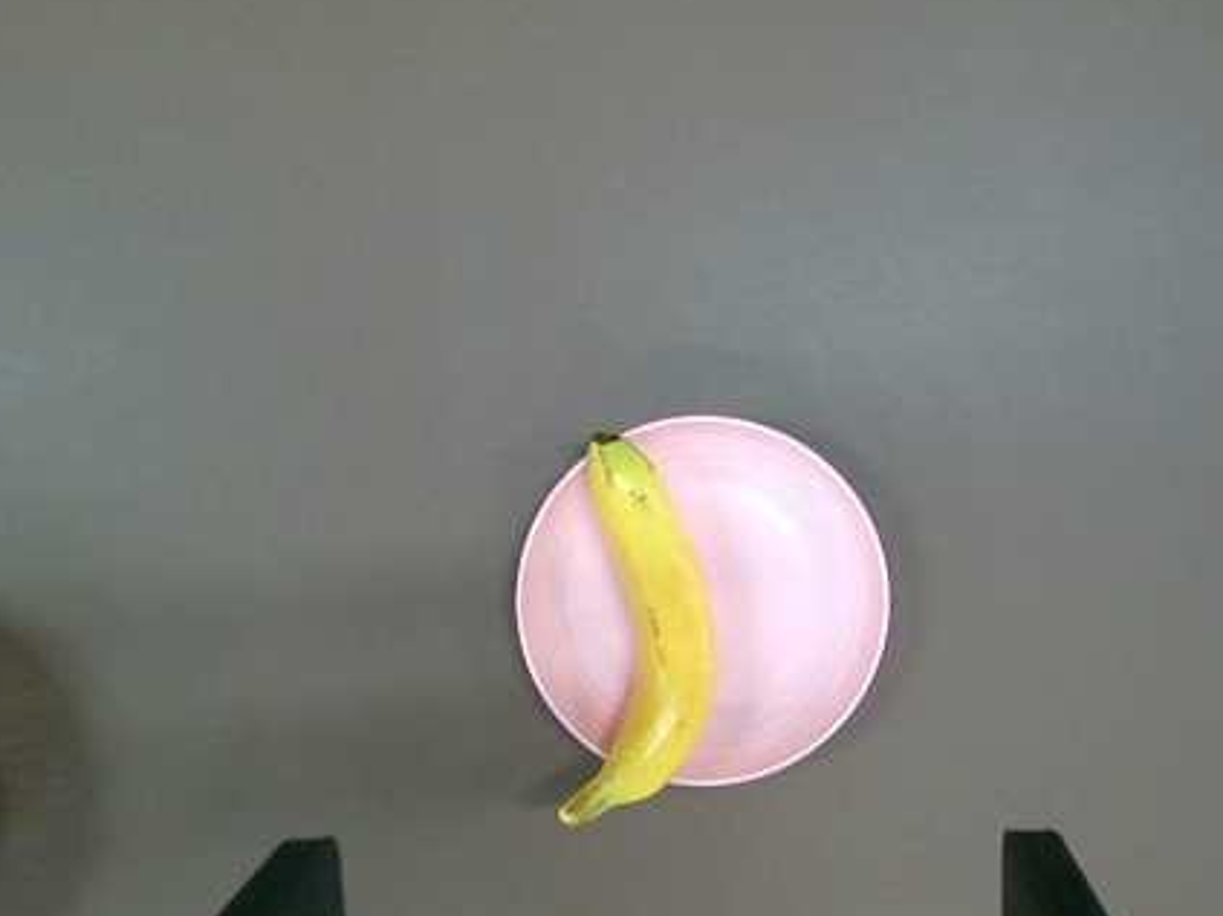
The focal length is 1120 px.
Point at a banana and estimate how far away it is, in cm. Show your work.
Position in the image: (654, 550)
Endpoints: (632, 800), (658, 475)
Size in the image = √((658 − 632)² + (800 − 475)²) = 326 px
Real size ≈ 16.6 cm
Depth = focal length × real size / size in the image = 1120 × 16.6 / 326 = 57.0 cm
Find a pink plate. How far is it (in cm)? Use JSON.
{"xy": [782, 530], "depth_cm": 60.7}
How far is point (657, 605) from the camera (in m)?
0.573
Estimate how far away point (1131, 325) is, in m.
0.614
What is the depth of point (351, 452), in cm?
60.8
